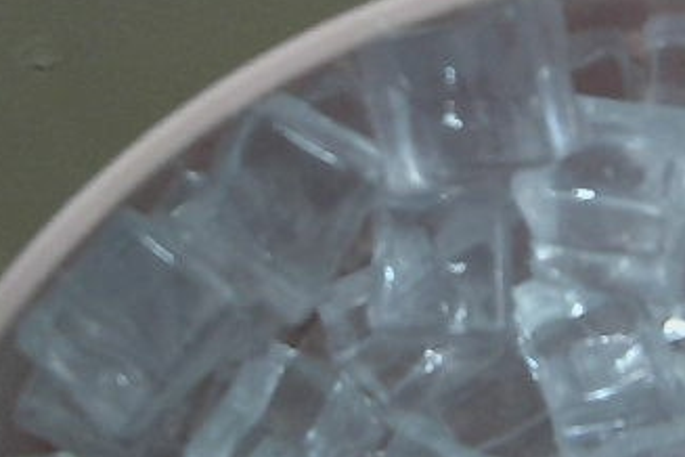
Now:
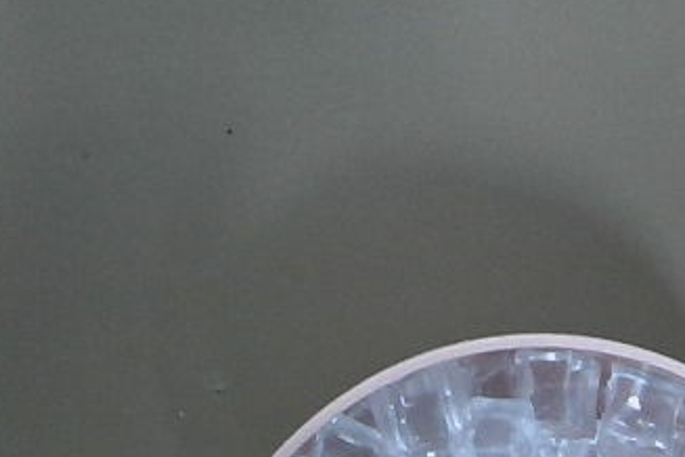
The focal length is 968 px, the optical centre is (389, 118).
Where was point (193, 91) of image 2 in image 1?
out of view
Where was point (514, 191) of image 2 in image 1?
out of view
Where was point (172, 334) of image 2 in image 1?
out of view
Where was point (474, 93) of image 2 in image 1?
out of view
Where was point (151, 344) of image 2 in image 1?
out of view
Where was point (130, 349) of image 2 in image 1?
out of view
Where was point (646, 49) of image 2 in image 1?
out of view
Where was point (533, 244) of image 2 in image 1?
out of view
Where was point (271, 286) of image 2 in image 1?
out of view
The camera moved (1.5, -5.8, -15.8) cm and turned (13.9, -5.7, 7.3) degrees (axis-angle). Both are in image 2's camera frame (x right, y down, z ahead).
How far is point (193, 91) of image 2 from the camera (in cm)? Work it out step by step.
Match in image 1: out of view, so can't triangulate
Estimated depth ~ 36.3 cm
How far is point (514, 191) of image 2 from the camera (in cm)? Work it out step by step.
Match in image 1: out of view, so can't triangulate
Estimated depth ~ 36.3 cm
